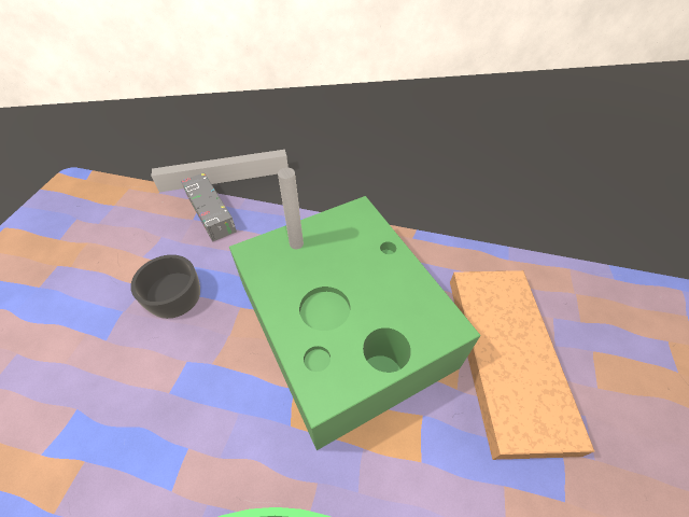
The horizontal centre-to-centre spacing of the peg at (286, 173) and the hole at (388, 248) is 7 centimeters.
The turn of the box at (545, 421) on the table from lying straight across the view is 88 degrees.
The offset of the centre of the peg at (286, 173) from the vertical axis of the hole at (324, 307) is 6 centimeters.
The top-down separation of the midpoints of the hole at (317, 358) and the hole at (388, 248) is 10 centimeters.
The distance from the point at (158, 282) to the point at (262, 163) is 16 centimeters.
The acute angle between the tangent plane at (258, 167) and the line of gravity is 0 degrees.
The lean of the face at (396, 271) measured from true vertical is 90 degrees.
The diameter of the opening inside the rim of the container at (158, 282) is 4 centimeters.
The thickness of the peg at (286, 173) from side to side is 1 centimeter.
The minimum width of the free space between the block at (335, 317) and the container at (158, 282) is 3 centimeters.
